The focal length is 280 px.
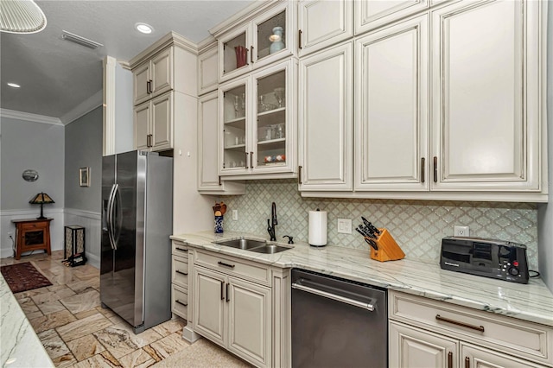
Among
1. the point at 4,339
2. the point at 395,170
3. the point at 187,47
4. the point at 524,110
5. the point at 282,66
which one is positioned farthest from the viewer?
the point at 187,47

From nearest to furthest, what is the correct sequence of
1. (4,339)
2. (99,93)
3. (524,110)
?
(4,339)
(524,110)
(99,93)

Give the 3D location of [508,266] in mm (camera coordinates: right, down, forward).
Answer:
(1170, 416, 1396)

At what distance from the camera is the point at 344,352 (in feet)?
5.11

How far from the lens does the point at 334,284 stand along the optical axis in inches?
63.4

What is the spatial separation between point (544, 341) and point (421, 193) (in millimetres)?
794

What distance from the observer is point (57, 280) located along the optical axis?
159 inches

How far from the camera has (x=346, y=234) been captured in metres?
2.21

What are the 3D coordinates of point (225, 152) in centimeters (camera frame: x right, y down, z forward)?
(-49, -30, 268)

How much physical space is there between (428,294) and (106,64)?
12.4ft

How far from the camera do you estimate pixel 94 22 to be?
8.38 ft

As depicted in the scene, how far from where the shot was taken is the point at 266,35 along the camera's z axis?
2338mm

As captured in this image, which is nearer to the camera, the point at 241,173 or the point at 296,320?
the point at 296,320

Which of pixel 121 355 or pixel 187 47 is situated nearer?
pixel 121 355

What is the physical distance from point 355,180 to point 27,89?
524cm

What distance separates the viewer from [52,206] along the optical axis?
5.92 metres

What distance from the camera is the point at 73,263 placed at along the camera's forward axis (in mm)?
4762

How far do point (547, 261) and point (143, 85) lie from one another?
147 inches

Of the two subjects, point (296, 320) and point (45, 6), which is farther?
point (45, 6)

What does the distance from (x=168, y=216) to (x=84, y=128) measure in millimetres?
3850

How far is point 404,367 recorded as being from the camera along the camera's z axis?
4.49ft

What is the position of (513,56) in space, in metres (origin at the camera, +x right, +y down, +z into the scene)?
(1.14, -0.61, 1.33)

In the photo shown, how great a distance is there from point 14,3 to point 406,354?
7.78 ft
